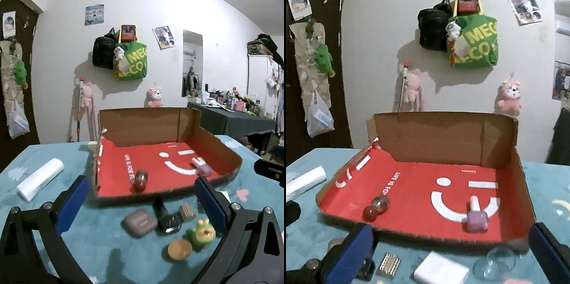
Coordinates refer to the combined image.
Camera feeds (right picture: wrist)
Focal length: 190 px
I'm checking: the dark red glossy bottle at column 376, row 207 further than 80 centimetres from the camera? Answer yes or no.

No.

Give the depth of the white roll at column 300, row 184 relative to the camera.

40.0 centimetres.

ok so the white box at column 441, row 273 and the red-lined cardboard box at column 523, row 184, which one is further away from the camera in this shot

The red-lined cardboard box.

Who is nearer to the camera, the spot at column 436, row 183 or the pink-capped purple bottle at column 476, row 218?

The pink-capped purple bottle at column 476, row 218.

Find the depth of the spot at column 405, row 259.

23.7 centimetres.

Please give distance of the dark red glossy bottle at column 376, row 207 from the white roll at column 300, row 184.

24.9 centimetres.

